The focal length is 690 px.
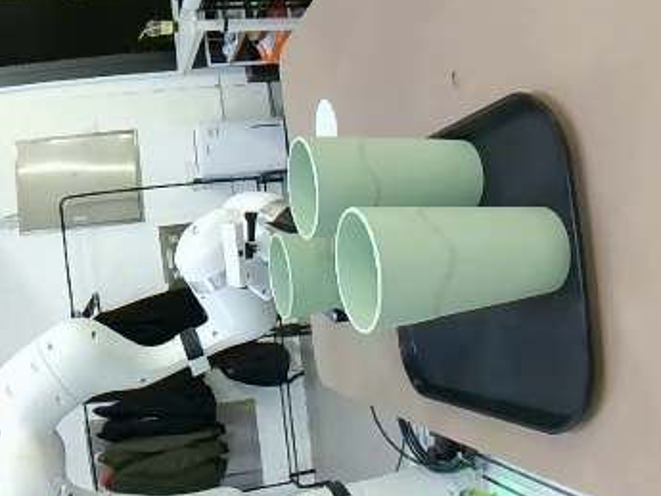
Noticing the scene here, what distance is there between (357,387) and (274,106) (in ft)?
12.049

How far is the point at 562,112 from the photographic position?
493mm

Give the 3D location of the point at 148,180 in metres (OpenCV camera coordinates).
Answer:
(-1.113, -0.427, 4.199)

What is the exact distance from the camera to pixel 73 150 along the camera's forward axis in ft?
13.292

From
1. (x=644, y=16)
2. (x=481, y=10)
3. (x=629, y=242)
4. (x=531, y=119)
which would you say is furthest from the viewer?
(x=481, y=10)

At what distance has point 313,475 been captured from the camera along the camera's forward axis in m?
4.362

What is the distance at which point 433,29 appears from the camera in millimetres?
659

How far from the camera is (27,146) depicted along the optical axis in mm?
3949

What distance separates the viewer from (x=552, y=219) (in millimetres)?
503

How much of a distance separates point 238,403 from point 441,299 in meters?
3.946

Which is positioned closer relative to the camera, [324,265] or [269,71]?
[324,265]

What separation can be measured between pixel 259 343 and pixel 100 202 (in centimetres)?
130.6

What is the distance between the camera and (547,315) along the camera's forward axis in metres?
0.537

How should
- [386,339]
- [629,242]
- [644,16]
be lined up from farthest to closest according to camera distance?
[386,339]
[629,242]
[644,16]

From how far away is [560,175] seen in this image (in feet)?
1.641

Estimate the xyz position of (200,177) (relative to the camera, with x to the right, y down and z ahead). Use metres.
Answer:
(-0.803, -0.449, 4.287)

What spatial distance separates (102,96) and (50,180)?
0.624 meters

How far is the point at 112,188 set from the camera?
4.120 metres

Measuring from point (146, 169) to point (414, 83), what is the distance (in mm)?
3703

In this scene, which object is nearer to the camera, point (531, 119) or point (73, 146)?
point (531, 119)

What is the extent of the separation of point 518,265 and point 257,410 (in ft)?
13.027

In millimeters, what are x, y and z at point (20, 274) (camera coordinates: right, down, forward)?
(-1851, 135, 3890)

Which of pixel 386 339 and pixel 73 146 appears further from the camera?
pixel 73 146
